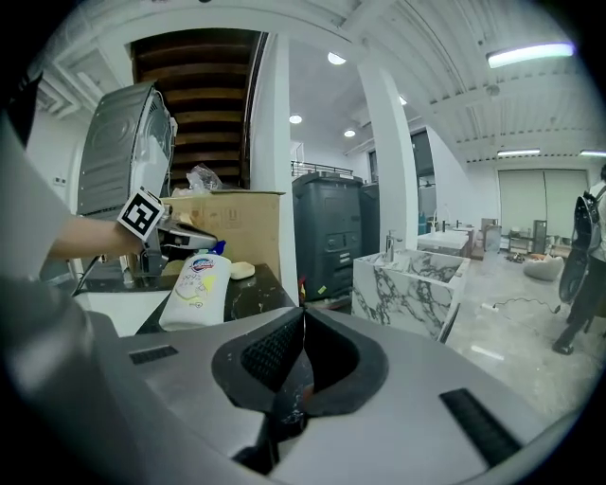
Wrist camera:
Can you tell if the surface at <386, 329> is more than 0.05 m away from the camera? Yes
0.53 m: is the surface at <417, 204> farther than that from the camera? Yes
Looking at this photo, what's the depth of the surface at <290, 184>? Tell me briefly. About 0.750 m from the camera.
How far apart are the surface at <343, 215> and the surface at <290, 184> in real space, point to point? Tell me briefly. Straight line: 0.475 m.
am i right that the surface at <335, 223> is further from camera than the surface at <405, 309> Yes
The surface at <343, 215> is less than 0.77 m from camera, true? No
Give the depth of the surface at <437, 259> relative to the camera. Tell me briefly. The camera is 0.634 m from the surface at <437, 259>.
